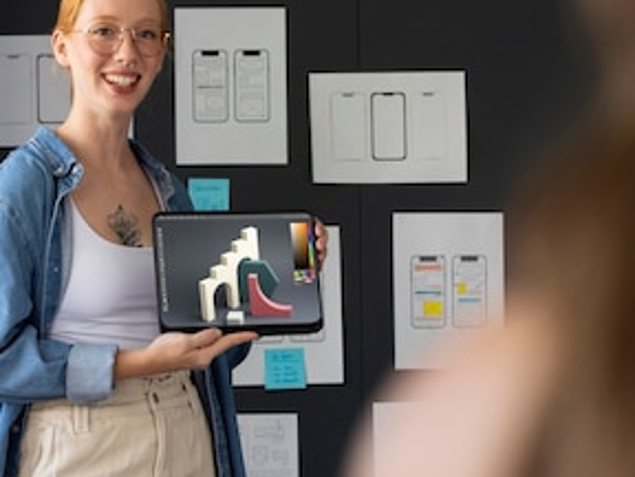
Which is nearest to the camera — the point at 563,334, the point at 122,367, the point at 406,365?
the point at 563,334

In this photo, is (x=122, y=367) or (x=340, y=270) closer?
(x=122, y=367)

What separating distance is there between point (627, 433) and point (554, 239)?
5 cm

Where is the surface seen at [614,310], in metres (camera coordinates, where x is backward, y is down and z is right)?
(-0.43, 0.02, 0.07)

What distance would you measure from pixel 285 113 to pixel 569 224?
14.6 feet

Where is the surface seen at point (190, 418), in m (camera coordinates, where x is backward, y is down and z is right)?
(-3.49, 0.35, -0.25)

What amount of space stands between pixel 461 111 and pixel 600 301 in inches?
180

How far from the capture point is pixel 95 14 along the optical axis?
3.58 meters

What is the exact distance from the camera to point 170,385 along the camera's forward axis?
3485 millimetres

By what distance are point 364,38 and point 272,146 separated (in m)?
0.40

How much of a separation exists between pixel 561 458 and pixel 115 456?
9.87 ft

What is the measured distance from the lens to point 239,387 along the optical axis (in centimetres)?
482

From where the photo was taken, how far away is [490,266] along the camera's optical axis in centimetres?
492

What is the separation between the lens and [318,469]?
4852 mm

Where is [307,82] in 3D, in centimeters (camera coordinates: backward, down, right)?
(-491, -42, -3)

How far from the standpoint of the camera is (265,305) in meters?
3.59

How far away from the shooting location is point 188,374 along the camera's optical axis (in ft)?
11.6

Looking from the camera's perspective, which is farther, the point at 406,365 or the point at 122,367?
the point at 406,365

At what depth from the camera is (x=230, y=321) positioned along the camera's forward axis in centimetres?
353

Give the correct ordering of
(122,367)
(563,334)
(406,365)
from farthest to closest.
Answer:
(406,365) > (122,367) > (563,334)

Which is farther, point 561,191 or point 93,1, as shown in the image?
point 93,1

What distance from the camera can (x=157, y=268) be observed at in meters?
3.47

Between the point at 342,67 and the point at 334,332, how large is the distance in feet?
2.36
